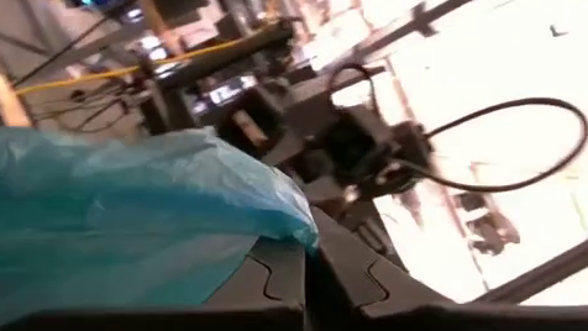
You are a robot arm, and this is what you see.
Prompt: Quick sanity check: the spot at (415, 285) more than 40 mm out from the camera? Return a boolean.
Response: true

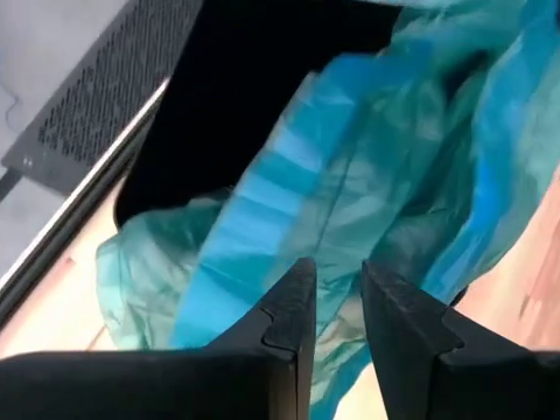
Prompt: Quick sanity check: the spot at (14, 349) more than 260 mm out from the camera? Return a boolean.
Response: true

